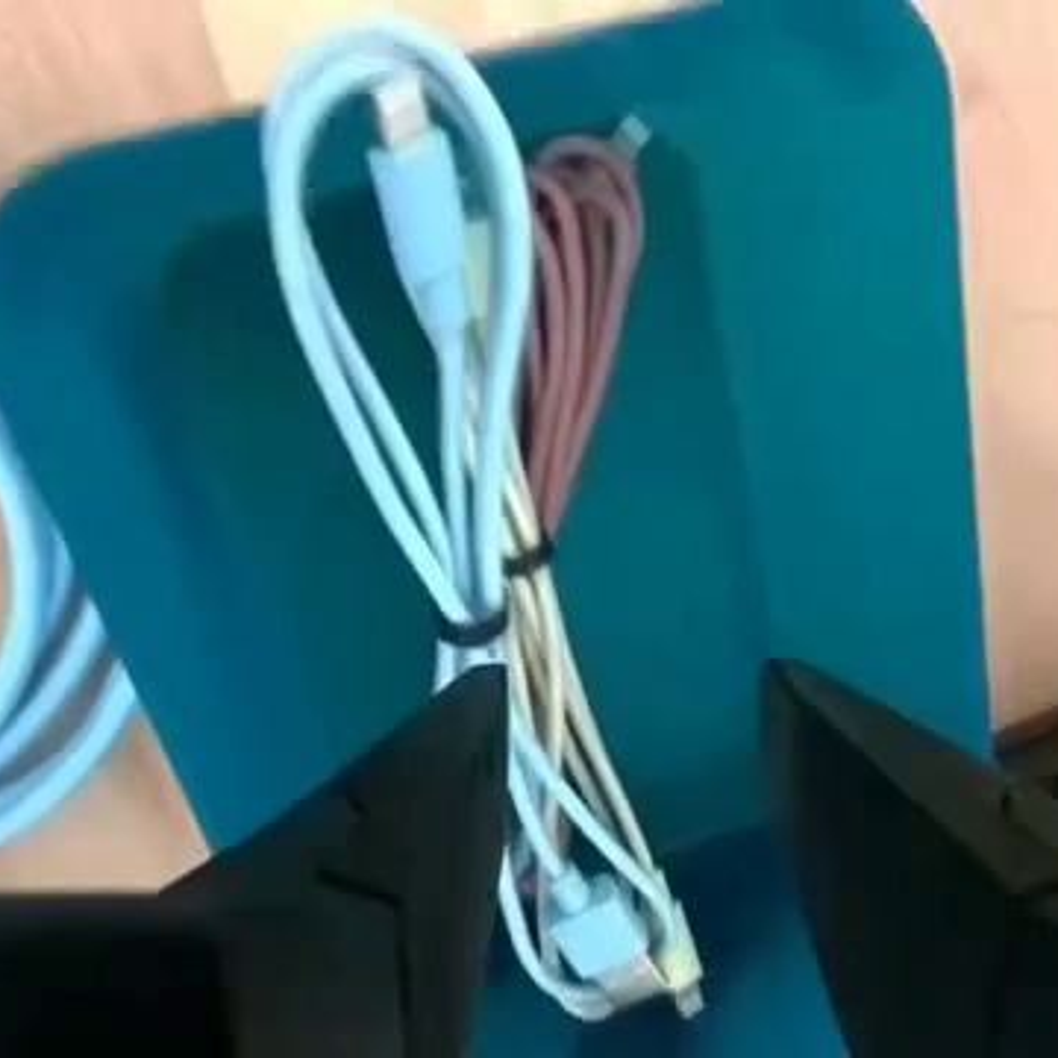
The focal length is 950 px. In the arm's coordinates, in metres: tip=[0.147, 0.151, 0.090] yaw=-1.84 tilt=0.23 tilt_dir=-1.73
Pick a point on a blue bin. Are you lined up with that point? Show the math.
Blue bin: pixel (765, 533)
Where the gripper would land: (488, 473)
Offset right in the image ≈ 0.063 m
Offset up in the image ≈ -0.018 m
Image right, in the arm's axes = (cos(yaw), sin(yaw)) = (cos(-1.84), sin(-1.84)) = (-0.266, -0.964)
Image up, in the arm's axes = (-sin(yaw), cos(yaw)) = (0.964, -0.266)
Move = offset right · image right + offset up · image up = 0.063 · (-0.266, -0.964) + (-0.018) · (0.964, -0.266) = (-0.034, -0.056) m
New position = tip + move = (0.147, 0.151) + (-0.034, -0.056) = (0.113, 0.095) m
Distance to move = √((-0.034)² + (-0.056)²) = 0.066 m
Lined up (within 0.02 m)? 0.066 ≥ 0.02, so no
